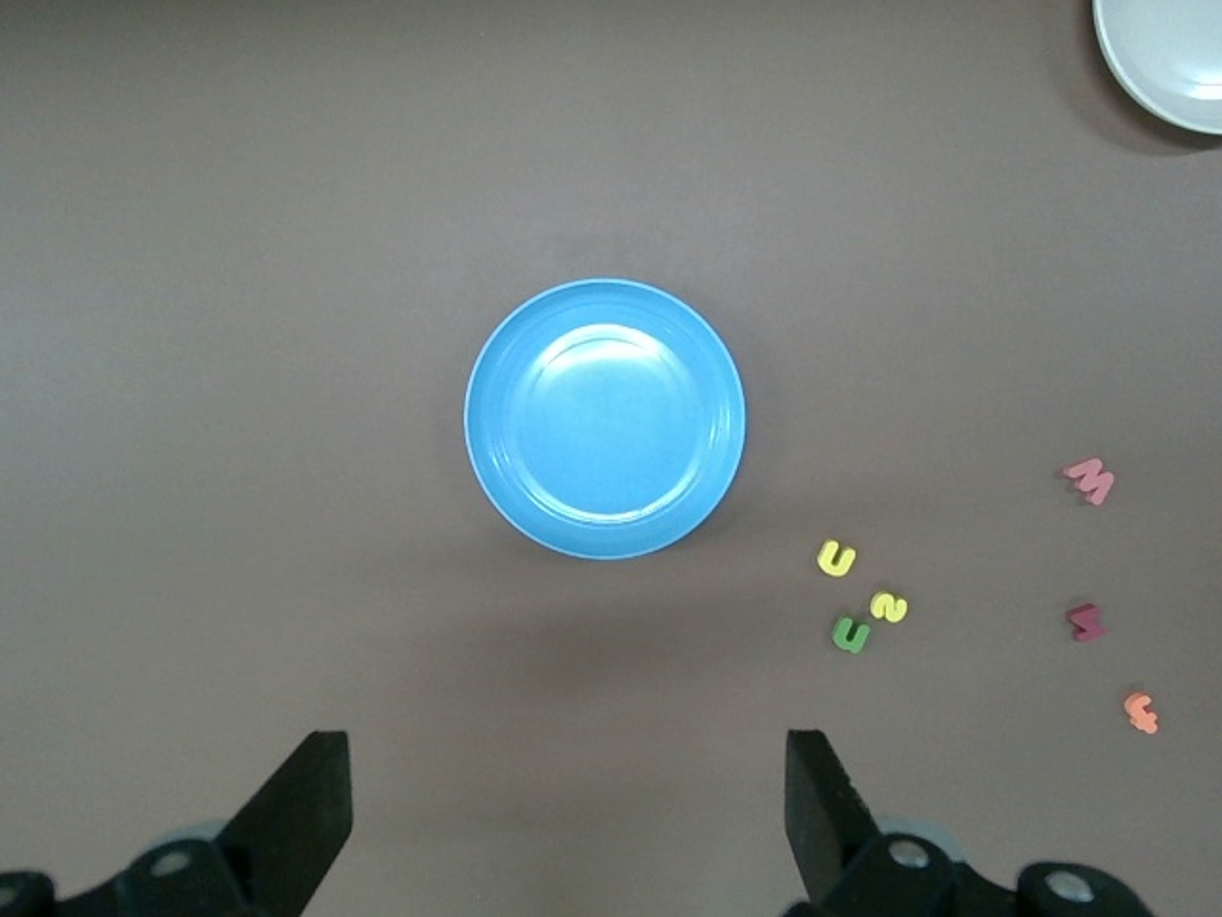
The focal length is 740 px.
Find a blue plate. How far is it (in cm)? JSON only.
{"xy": [604, 392], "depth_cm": 53.8}
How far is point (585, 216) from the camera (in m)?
0.528
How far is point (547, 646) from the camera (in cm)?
56.8
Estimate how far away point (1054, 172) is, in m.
0.521
